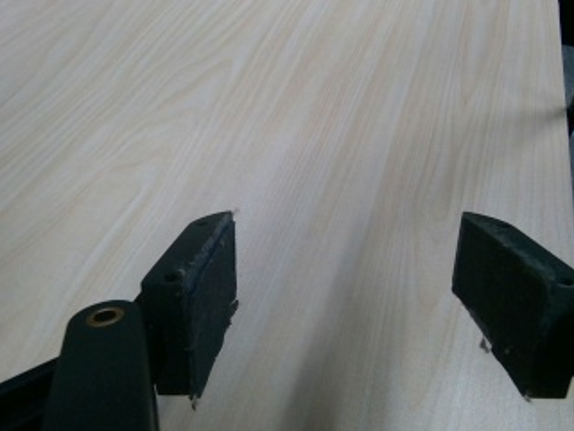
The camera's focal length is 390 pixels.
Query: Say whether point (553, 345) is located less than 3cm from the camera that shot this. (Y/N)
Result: N
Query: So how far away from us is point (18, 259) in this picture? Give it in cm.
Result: 19.6cm
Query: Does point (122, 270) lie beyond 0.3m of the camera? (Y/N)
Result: N
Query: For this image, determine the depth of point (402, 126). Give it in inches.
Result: 9.7in
